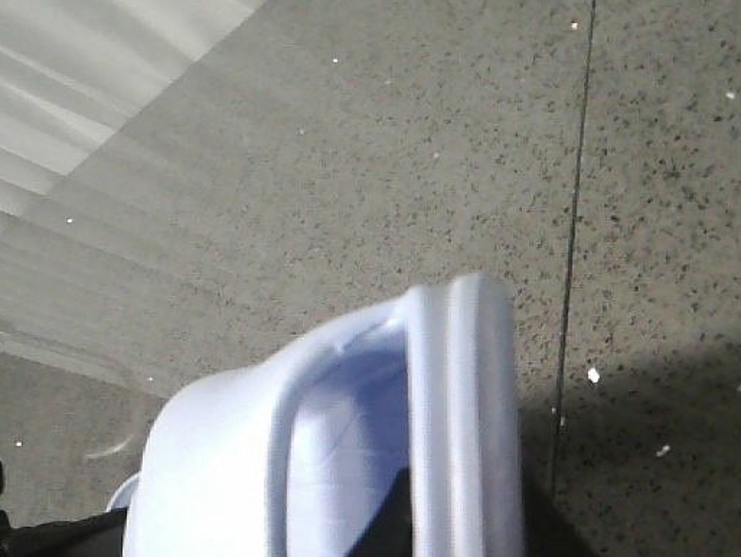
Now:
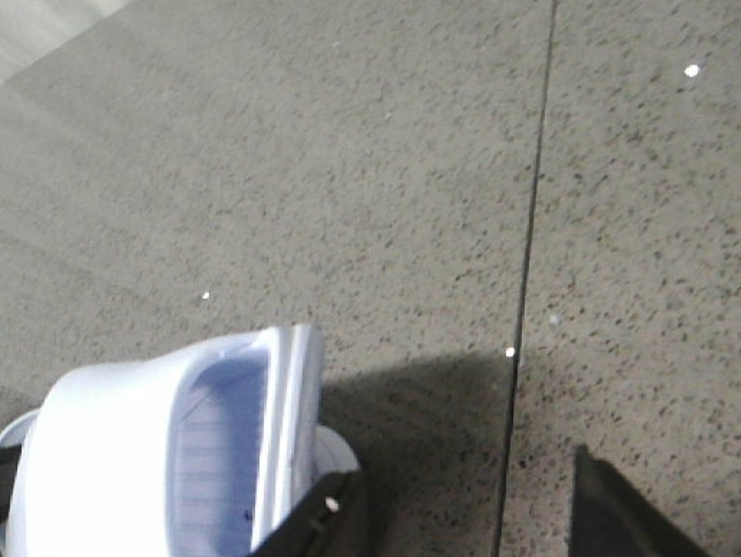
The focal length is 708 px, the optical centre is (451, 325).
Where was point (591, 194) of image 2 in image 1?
[628, 238]
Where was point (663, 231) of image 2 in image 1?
[701, 280]
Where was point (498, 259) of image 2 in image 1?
[538, 309]
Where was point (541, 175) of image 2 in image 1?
[578, 217]
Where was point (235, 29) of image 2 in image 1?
[301, 70]
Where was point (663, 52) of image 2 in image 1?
[700, 76]
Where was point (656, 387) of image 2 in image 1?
[695, 455]
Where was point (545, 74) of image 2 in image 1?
[582, 106]
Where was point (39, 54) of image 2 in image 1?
[143, 103]
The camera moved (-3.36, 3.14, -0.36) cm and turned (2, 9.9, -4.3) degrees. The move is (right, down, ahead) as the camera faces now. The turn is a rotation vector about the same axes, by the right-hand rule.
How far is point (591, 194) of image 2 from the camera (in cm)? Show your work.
In image 1: (628, 238)
Lens distortion: small
With the camera's turn undone = (628, 238) rotated by (-2, -9.9, 4.3) degrees = (507, 274)
Disparity in x = 507 - 591 = -84 px
Pixels from centre = 507 - 451 = 56 px
Depth = (focal length * move right - pixels from centre * move ahead) / disparity = (708 * (-3.36) - 56 * (-0.36)) / (-84) = (-2378.88 - (-20.16)) / (-84) = -2358.72 / (-84) = 28.1 cm
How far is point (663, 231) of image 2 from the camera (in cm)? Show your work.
In image 1: (701, 280)
Lens distortion: small
With the camera's turn undone = (701, 280) rotated by (-2, -9.9, 4.3) degrees = (572, 320)
Disparity in x = 572 - 663 = -91 px
Pixels from centre = 572 - 451 = 121 px
Depth = (focal length * move right - pixels from centre * move ahead) / disparity = (708 * (-3.36) - 121 * (-0.36)) / (-91) = (-2378.88 - (-43.56)) / (-91) = -2335.32 / (-91) = 25.7 cm
